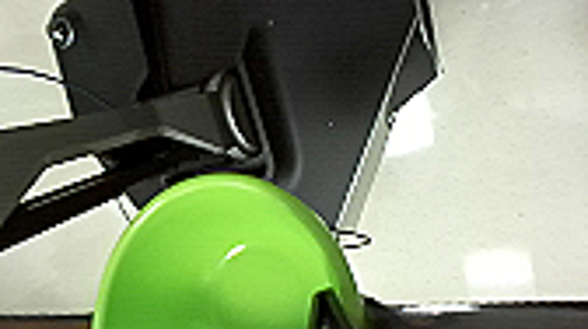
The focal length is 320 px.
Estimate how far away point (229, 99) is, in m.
0.395
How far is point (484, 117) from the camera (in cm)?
65.2
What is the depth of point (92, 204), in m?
0.253
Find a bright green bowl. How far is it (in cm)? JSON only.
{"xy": [218, 264], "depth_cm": 19.3}
